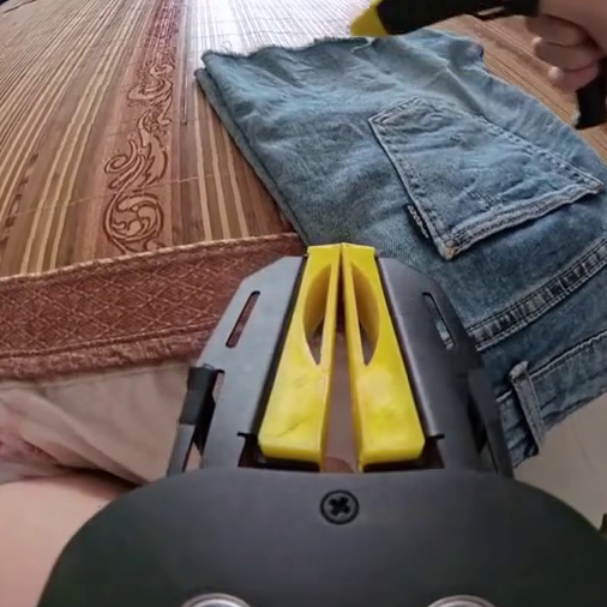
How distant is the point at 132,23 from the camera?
56.7 cm

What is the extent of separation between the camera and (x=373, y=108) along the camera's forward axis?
1.205ft

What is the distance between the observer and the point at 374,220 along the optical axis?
295 mm

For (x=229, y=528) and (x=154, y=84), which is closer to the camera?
(x=229, y=528)

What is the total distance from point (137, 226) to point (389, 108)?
0.326 metres

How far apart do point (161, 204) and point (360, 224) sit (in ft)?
0.647

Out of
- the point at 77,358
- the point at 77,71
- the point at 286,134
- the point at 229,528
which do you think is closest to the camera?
the point at 229,528

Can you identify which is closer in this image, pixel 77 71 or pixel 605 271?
pixel 605 271

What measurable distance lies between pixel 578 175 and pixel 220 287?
42.2 cm

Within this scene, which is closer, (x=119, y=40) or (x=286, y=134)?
(x=286, y=134)

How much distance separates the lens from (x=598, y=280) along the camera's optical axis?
10.31 inches

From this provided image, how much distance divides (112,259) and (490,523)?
0.318 meters

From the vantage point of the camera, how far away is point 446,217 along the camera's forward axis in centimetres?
28.6

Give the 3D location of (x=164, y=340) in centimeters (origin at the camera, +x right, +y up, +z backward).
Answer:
(-10.7, -3.0, -25.2)

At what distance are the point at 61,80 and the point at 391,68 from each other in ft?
1.930

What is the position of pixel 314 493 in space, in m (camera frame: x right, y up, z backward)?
(0.001, -0.034, -0.056)

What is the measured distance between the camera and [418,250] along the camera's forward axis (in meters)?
0.281

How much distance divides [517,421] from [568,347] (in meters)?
0.089

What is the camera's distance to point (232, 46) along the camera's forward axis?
49.4cm

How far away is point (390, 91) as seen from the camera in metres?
0.392

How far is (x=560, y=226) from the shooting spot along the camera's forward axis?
0.275 m

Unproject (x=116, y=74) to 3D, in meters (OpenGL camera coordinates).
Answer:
(-0.331, 0.368, -0.441)

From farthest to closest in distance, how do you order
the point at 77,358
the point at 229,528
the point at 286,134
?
the point at 286,134
the point at 77,358
the point at 229,528
